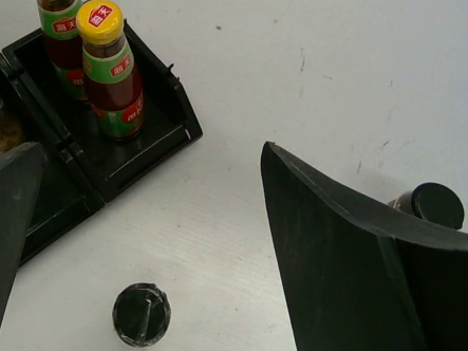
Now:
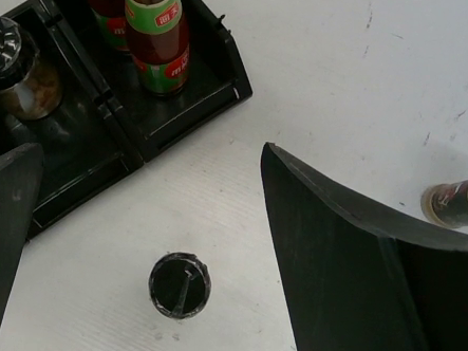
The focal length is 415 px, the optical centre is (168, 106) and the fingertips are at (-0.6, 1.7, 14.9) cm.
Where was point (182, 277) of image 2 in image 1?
[143, 306]
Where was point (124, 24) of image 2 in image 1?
[82, 76]
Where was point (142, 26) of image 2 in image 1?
[98, 77]
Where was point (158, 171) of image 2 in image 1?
[119, 211]
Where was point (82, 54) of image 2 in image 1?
[44, 104]
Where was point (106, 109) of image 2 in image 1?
[67, 154]
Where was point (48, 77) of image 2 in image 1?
[11, 127]
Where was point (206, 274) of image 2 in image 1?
[166, 301]
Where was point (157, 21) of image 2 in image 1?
[112, 72]
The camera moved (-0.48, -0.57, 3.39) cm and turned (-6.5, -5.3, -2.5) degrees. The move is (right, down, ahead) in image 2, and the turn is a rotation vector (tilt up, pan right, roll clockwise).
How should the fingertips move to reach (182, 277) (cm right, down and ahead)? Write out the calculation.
Same point in image 1: (143, 306)
Lens distortion: small
With the camera's turn undone = (143, 306) rotated by (6.5, 5.3, 2.5) degrees = (174, 250)
Shift in y = 250 - 277 = -27 px
Pixels from centre = 250 - 106 = 144 px
Depth = (focal length * move down - pixels from centre * move ahead) / shift = (415 * (-0.57) - 144 * 3.39) / (-27) = (-236.55 - 488.16) / (-27) = -724.71 / (-27) = 26.8 cm
Right of the camera = (x - centre x) * depth / focal length = (182 - 168) * 26.8 / 415 = 0.9 cm
Down from the camera = (y - centre y) * depth / focal length = (277 - 106) * 26.8 / 415 = 11.0 cm
From the fingertips = (right, down, depth) - fingertips = (0.9, 11.0, 26.8) - (-0.6, 1.7, 14.9) = (1.5, 9.3, 11.9) cm
Between the fingers? no
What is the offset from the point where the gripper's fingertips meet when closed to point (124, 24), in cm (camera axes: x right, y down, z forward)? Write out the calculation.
Same point in image 1: (82, 76)
Lens distortion: small
With the camera's turn undone = (82, 76) rotated by (6.5, 5.3, 2.5) degrees = (123, 26)
Shift in y = 26 - 24 = 2 px, too small to triangulate
Depth by eye ≈ 37.5 cm
Right of the camera = (x - centre x) * depth / focal length = (124 - 168) * 37.5 / 415 = -4.0 cm
Down from the camera = (y - centre y) * depth / focal length = (24 - 106) * 37.5 / 415 = -7.4 cm
From the fingertips = (right, down, depth) - fingertips = (-4.0, -7.4, 37.5) - (-0.6, 1.7, 14.9) = (-3.4, -9.1, 22.6) cm
Between the fingers? no
